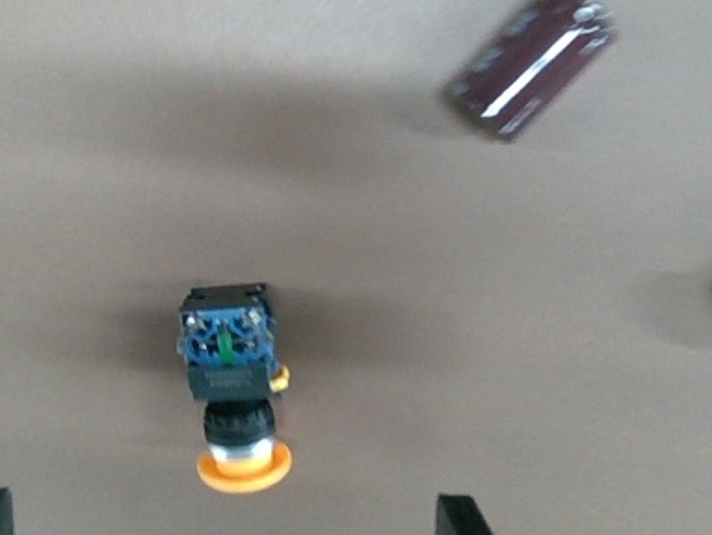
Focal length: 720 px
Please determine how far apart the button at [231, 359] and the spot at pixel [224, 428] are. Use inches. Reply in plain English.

The straight-line distance between the button at [231, 359] and the spot at pixel [224, 428] is 1.2 in.

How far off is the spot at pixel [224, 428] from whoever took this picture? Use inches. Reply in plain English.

The spot at pixel [224, 428] appears at a camera distance of 11.1 in.

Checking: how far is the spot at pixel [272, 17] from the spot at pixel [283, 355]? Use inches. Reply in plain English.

The direct distance between the spot at pixel [272, 17] and the spot at pixel [283, 355] works out to 5.3 in.

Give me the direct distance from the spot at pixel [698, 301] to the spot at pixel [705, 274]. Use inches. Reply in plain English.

The distance separating the spot at pixel [698, 301] and the spot at pixel [705, 274] is roughly 0.5 in.

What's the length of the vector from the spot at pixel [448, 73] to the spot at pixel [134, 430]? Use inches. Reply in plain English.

From the spot at pixel [448, 73] to the spot at pixel [134, 430] it is 7.8 in.

